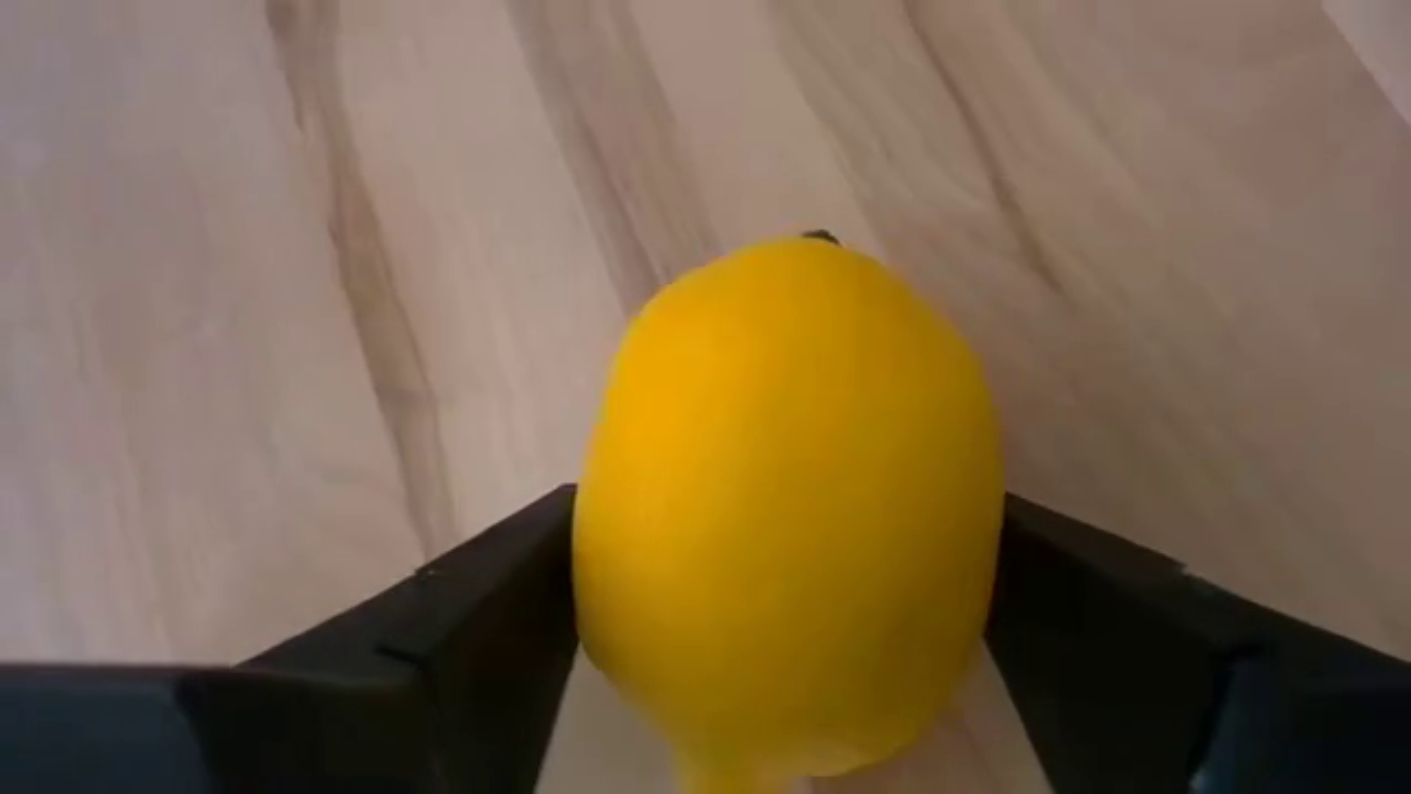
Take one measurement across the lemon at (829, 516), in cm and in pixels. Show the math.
True size: about 5.1 cm
Opposite edges: (576, 516), (999, 516)
Size in pixels = 999 - 576 = 423 px
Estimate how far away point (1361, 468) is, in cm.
11.4
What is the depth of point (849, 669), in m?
0.077
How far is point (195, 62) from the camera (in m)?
0.148
